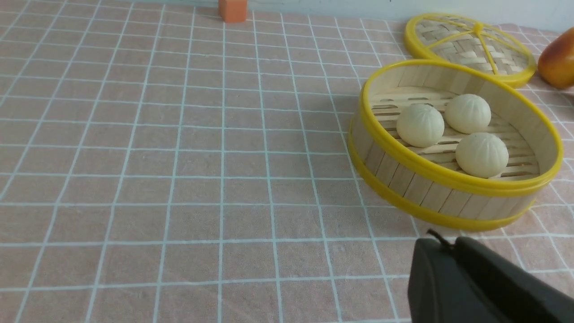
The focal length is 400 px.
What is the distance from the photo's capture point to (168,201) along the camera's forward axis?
1.242 ft

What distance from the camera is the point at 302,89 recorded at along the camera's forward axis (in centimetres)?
53.9

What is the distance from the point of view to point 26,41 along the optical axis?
527 mm

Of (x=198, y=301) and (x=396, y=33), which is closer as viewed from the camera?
(x=198, y=301)

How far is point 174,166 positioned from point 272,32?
0.318m

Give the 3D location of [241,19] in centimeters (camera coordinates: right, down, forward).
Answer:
(-7.5, -23.2, 64.3)

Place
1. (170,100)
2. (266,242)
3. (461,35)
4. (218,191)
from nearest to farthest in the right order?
(266,242), (218,191), (170,100), (461,35)

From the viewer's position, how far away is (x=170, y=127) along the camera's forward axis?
1.478 ft

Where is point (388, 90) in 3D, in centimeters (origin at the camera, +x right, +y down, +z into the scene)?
(12.3, -9.5, 50.6)

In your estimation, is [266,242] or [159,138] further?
[159,138]

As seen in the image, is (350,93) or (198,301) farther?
(350,93)

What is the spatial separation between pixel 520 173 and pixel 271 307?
0.293 m

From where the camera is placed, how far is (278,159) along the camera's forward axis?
0.439 meters

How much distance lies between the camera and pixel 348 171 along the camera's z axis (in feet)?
1.447

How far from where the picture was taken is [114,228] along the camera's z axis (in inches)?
13.81

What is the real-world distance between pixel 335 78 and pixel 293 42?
10.5cm

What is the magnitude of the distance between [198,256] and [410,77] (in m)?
0.342

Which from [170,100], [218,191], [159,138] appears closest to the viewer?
[218,191]

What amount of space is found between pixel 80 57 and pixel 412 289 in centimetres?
53.1

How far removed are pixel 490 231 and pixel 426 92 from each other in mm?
197

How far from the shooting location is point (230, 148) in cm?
44.1

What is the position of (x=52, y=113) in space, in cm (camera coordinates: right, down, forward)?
(-25.7, -5.7, 44.1)

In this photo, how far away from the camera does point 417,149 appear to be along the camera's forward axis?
44.2 centimetres
